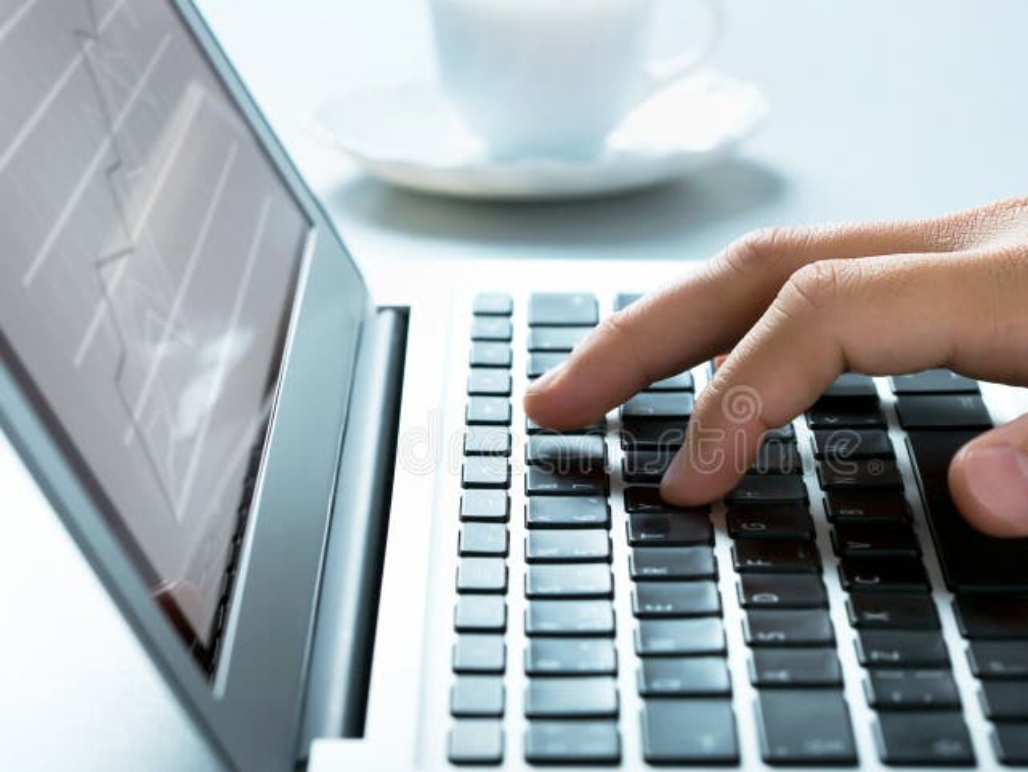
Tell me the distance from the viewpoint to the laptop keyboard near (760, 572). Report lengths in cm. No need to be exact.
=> Maybe 37 cm.
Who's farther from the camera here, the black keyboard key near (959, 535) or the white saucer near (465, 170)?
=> I'd go with the white saucer.
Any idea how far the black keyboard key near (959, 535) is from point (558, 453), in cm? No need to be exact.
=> About 8 cm apart.
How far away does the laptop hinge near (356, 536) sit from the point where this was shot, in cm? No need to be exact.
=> It's about 38 cm away.
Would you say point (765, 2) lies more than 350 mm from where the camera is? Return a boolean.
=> True
